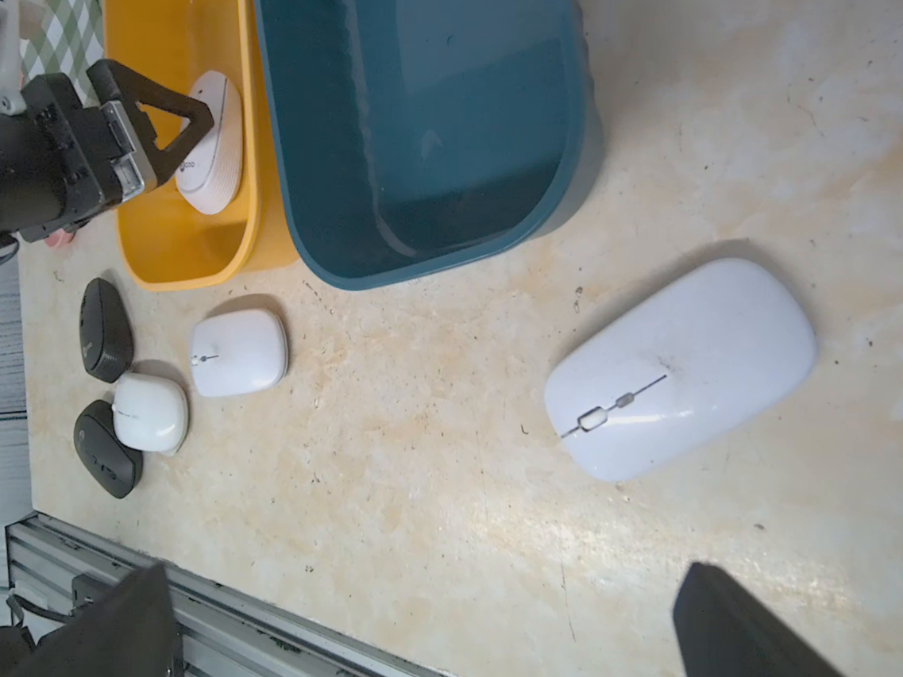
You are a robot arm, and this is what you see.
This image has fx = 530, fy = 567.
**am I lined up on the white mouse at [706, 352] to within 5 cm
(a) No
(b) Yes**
a

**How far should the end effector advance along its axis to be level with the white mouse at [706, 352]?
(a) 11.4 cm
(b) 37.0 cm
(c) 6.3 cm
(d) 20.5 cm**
a

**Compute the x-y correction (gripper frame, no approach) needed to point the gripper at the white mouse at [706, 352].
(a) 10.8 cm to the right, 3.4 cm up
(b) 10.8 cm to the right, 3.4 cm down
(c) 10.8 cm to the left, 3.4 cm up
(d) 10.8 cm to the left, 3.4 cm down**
b

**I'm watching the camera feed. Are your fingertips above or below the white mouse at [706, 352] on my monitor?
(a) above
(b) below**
b

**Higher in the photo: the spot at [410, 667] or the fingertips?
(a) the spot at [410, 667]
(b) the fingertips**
b

